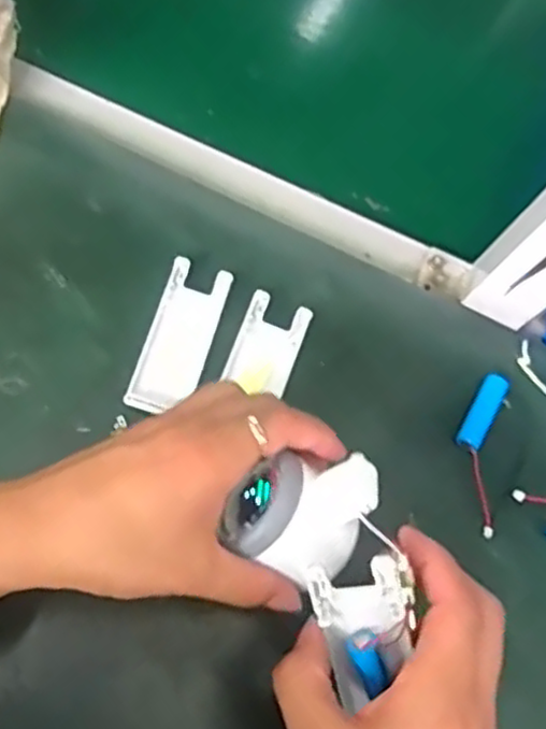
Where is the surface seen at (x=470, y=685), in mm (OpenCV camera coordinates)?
(75, 126, 309)

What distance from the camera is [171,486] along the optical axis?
314 mm

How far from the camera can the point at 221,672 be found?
403 millimetres

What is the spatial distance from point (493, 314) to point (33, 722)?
0.362m

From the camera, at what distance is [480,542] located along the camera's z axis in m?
0.462

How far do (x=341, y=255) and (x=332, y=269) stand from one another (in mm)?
12

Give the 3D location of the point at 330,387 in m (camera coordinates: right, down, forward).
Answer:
(0.034, 0.014, 0.471)

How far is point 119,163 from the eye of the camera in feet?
1.640

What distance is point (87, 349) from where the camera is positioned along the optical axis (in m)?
0.453

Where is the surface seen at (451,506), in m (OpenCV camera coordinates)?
(0.105, 0.085, 0.466)

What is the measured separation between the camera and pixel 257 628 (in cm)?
41.0

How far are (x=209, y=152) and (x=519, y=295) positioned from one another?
232mm

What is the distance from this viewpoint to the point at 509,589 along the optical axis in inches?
17.88

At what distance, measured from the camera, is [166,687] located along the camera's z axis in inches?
15.68

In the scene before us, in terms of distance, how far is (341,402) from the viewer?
47.0cm

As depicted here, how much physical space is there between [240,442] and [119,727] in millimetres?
179

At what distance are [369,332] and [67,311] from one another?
19.5 cm

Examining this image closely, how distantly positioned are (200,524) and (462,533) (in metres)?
0.202
